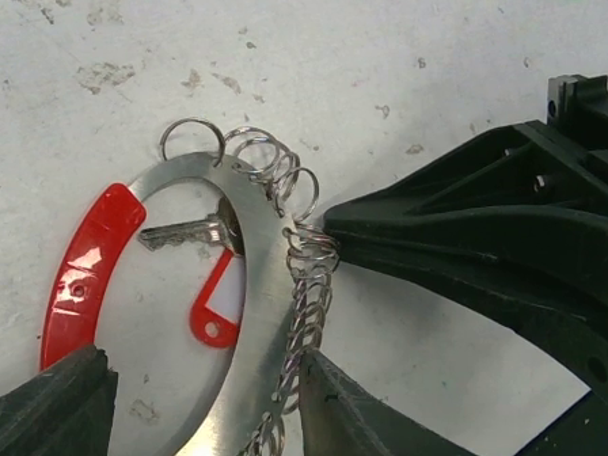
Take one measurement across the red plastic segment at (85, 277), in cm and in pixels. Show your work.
Physical size ≈ 1.7 cm
Opposite edges: (59, 267), (106, 286)
Apparent size = √((106 - 59)² + (286 - 267)²) = 51 px
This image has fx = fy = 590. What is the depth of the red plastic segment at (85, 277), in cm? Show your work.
Depth = focal length × physical size / apparent size = 590 × 1.7 / 51 = 19.7 cm
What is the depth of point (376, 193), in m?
0.238
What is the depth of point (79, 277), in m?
0.203
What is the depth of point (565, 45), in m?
0.333
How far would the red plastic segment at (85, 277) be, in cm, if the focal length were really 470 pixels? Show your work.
Depth = focal length × physical size / apparent size = 470 × 1.7 / 51 = 15.7 cm
